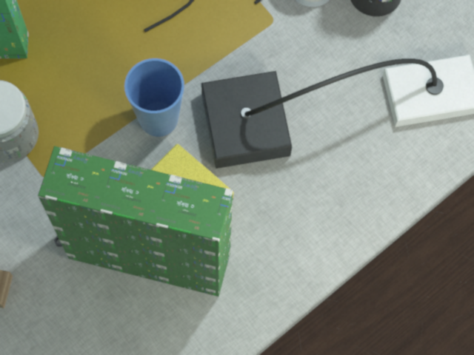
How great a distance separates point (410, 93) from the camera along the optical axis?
1.533m

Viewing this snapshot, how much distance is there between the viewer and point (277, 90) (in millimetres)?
1517

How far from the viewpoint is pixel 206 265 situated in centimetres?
132.6

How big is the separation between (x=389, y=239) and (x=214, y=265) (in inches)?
11.32

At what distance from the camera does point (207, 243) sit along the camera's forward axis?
4.054ft

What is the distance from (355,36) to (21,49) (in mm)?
456

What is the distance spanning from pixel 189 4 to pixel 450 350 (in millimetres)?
1024

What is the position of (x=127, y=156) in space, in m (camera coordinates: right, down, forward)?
(-0.146, -0.028, 1.527)

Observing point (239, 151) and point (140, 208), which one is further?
point (239, 151)

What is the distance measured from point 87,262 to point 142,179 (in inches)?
10.97

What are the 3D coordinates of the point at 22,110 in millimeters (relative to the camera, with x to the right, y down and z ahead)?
(-269, -84, 1437)

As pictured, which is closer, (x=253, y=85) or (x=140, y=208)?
(x=140, y=208)

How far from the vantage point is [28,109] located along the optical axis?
4.783 ft

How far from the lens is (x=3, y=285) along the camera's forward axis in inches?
56.79

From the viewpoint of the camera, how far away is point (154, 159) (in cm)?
152.6

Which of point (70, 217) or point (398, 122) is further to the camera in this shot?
point (398, 122)

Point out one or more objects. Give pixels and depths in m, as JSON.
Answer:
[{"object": "cup", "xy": [155, 94], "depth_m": 1.529}]

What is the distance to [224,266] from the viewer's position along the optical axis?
1.417 meters
